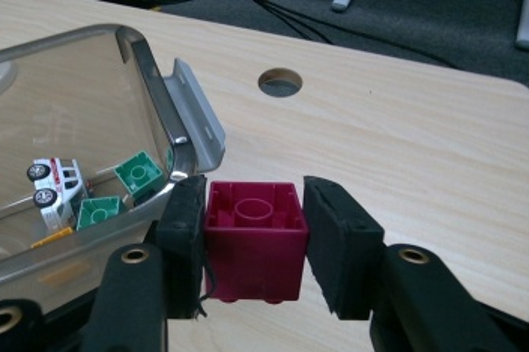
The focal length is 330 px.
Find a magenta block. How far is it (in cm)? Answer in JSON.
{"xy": [256, 230], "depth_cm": 9.2}
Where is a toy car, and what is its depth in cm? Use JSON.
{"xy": [62, 191], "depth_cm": 25.7}
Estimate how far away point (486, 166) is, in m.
0.292
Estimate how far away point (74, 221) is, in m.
0.267
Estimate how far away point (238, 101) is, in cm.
35.9
